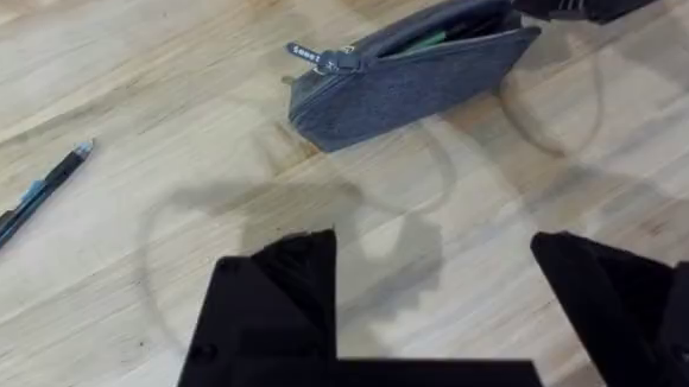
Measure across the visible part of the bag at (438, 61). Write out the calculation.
True size ≈ 21.8 cm
Edges: (291, 102), (538, 34)
Size in pixels = √((538 − 291)² + (102 − 34)²) = 256 px
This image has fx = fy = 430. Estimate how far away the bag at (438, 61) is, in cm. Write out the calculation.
Distance from the camera = focal length × true size / size in pixels = 430 × 21.8 / 256 = 36.6 cm
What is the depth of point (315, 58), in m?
0.322
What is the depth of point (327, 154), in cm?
41.5
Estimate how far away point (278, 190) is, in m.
0.408
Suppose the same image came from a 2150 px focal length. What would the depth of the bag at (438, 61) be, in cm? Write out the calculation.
Distance from the camera = focal length × true size / size in pixels = 2150 × 21.8 / 256 = 183.1 cm
